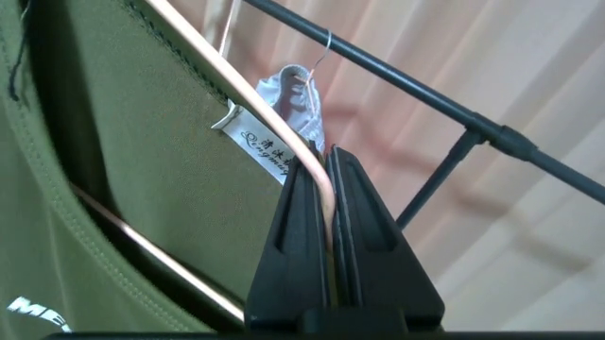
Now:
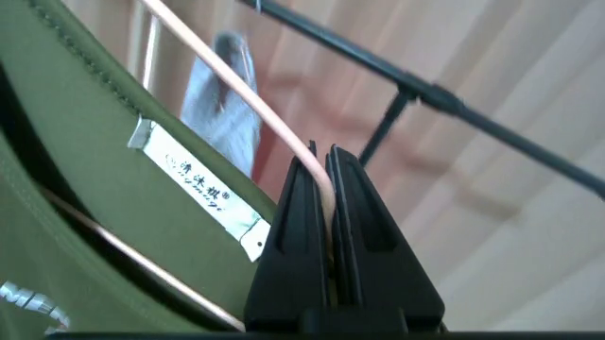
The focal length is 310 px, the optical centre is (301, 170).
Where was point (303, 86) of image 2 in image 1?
[359, 117]
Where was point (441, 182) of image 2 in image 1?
[498, 225]
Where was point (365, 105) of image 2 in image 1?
[421, 140]
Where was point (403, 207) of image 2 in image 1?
[454, 247]
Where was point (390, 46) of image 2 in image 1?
[453, 84]
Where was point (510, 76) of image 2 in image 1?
[586, 119]
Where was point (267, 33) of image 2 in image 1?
[328, 66]
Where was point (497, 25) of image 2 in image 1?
[573, 67]
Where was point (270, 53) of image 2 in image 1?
[329, 84]
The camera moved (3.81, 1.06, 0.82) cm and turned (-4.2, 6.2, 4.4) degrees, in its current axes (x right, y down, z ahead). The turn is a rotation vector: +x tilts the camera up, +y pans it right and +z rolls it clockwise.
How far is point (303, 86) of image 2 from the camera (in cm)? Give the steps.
Match in image 1: (359, 117)
Lens distortion: small
With the camera's turn undone = (359, 117) rotated by (4.2, -6.2, -4.4) degrees = (320, 91)
Disparity in x = 320 - 303 = 17 px
Pixels from centre = 320 - 301 = 19 px
Depth = (focal length * move right - pixels from centre * move ahead) / disparity = (310 * 3.81 - 19 * 0.82) / 17 = (1181.1 - 15.58) / 17 = 1165.52 / 17 = 68.6 cm
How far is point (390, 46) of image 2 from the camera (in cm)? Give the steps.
Match in image 1: (453, 84)
Lens distortion: small
With the camera's turn undone = (453, 84) rotated by (4.2, -6.2, -4.4) degrees = (409, 53)
Disparity in x = 409 - 390 = 19 px
Pixels from centre = 409 - 301 = 108 px
Depth = (focal length * move right - pixels from centre * move ahead) / disparity = (310 * 3.81 - 108 * 0.82) / 19 = (1181.1 - 88.56) / 19 = 1092.54 / 19 = 57.5 cm
